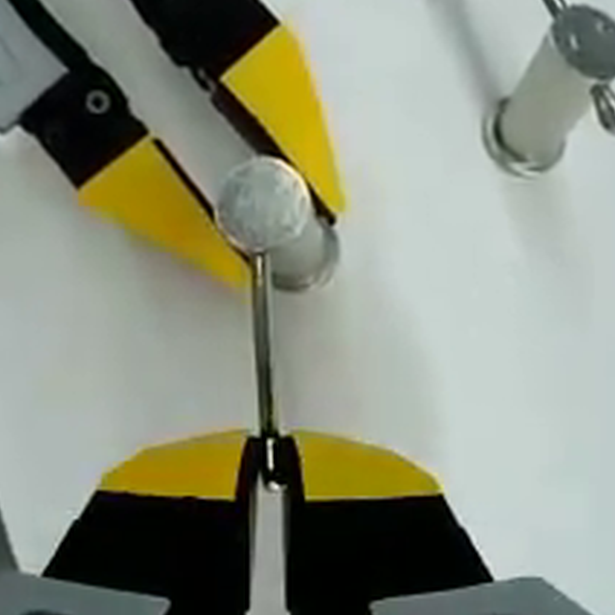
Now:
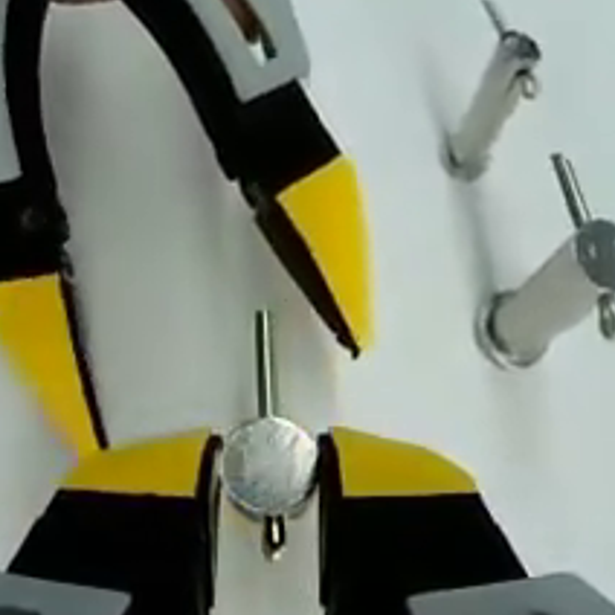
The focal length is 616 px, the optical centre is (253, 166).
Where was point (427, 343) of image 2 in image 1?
[438, 164]
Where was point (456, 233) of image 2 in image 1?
[445, 45]
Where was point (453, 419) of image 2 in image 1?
[481, 237]
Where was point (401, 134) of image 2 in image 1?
out of view
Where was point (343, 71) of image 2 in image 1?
out of view
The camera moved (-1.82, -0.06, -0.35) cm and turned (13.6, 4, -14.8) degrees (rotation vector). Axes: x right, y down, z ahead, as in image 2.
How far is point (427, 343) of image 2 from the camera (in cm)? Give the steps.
Match in image 1: (438, 164)
Lens distortion: too large to triangulate
Estimated depth ≈ 18.3 cm
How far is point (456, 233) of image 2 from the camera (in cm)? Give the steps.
Match in image 1: (445, 45)
Lens distortion: too large to triangulate
Estimated depth ≈ 20.3 cm
